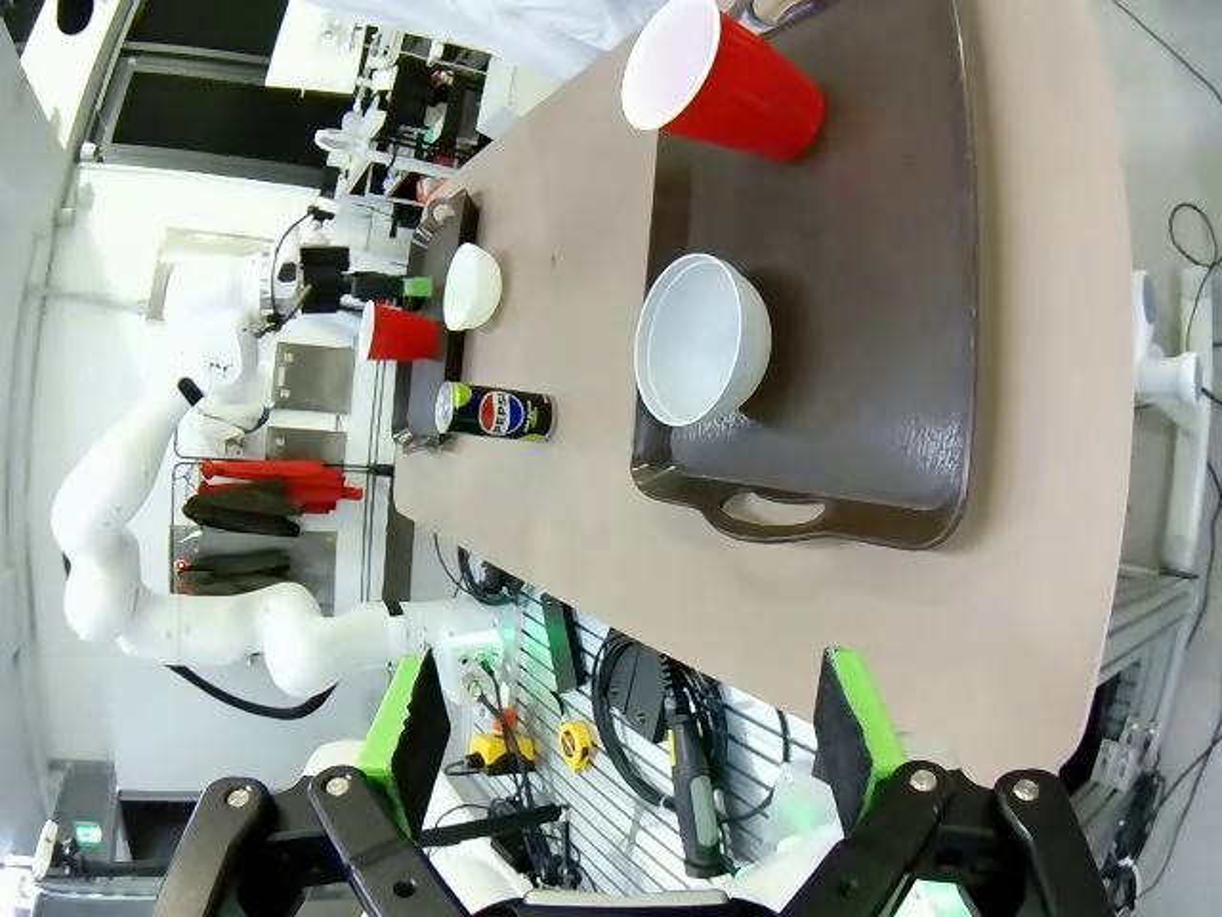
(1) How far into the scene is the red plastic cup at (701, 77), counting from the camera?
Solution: 340 mm
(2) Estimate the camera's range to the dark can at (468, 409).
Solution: 664 mm
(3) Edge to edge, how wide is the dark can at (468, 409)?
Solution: 49 mm
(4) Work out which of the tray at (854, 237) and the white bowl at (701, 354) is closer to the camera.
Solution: the tray
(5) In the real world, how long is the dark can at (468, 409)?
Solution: 121 mm
